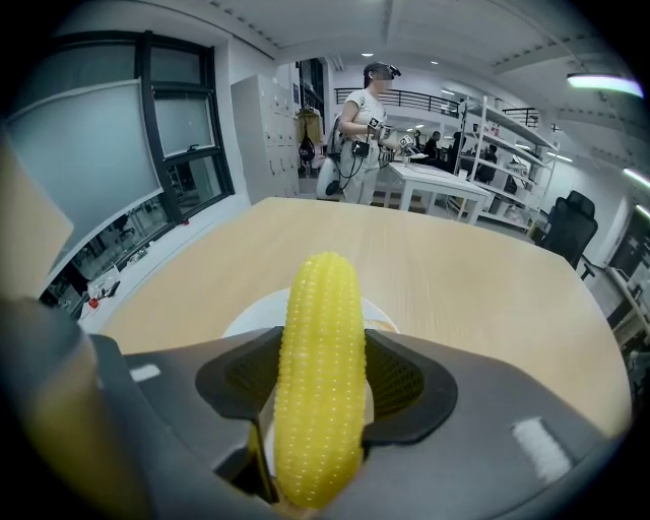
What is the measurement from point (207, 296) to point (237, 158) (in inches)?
87.94

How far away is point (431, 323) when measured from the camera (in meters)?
0.128

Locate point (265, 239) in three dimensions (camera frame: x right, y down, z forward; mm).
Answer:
(-106, -25, 253)

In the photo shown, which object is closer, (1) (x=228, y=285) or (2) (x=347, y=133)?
(1) (x=228, y=285)

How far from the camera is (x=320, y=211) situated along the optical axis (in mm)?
332

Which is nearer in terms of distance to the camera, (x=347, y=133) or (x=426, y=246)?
(x=426, y=246)

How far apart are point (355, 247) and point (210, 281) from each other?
212mm

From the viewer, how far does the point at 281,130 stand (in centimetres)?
169.4

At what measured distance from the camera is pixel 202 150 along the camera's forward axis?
1.330 metres

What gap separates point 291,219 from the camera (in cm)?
30.7

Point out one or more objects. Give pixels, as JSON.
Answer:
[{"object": "corn", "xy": [323, 346]}]

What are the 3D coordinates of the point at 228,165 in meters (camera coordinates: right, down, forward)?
(-1.375, -1.230, 1.734)

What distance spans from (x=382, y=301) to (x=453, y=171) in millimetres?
3488

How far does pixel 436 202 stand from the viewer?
2512 millimetres

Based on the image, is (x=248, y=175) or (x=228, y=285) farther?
(x=248, y=175)

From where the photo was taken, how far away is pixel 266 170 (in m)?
1.668

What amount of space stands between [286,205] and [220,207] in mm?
1854

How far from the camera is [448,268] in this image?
0.185m
